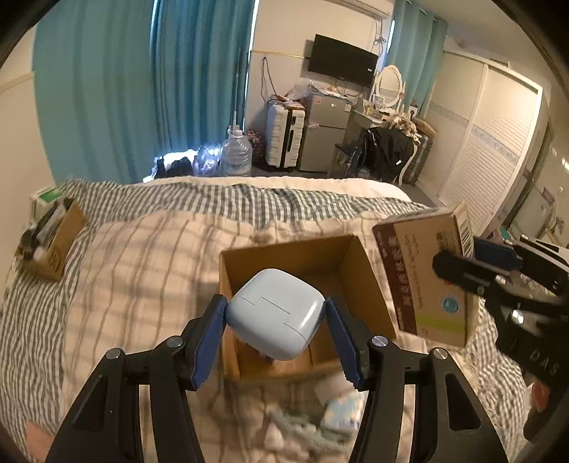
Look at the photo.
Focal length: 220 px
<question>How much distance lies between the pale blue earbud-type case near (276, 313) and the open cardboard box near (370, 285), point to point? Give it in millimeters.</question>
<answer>Somewhere around 244 mm.</answer>
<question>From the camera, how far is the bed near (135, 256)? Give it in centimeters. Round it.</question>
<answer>Approximately 33 cm.</answer>
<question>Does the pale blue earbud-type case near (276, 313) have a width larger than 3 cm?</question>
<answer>Yes</answer>
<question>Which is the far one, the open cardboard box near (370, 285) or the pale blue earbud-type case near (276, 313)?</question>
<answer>The open cardboard box is more distant.</answer>
